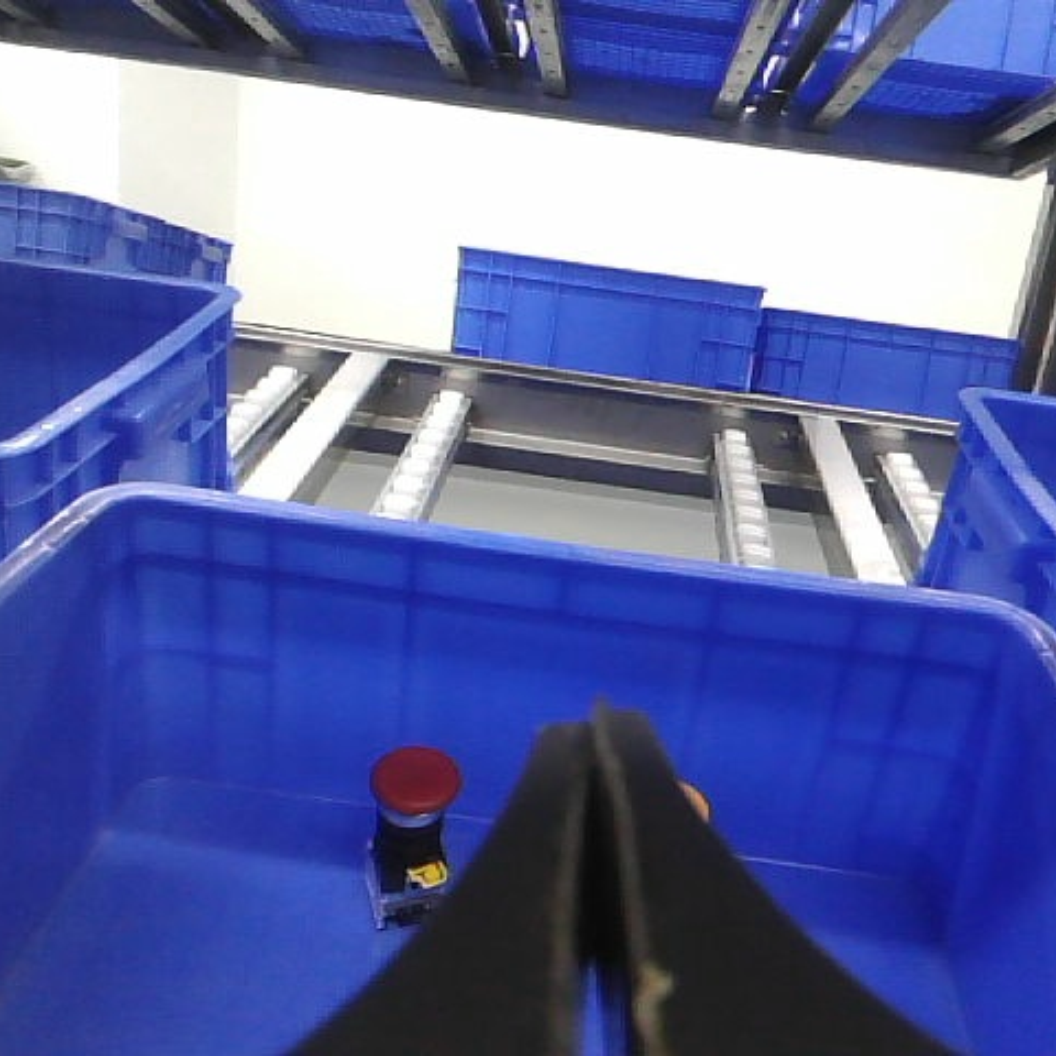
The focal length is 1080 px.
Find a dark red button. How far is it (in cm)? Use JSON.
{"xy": [414, 779], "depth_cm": 46.6}
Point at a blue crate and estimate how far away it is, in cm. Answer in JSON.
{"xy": [526, 309], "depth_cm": 150.6}
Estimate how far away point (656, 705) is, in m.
0.513
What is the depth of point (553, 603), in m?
0.494
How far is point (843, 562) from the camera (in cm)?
87.9
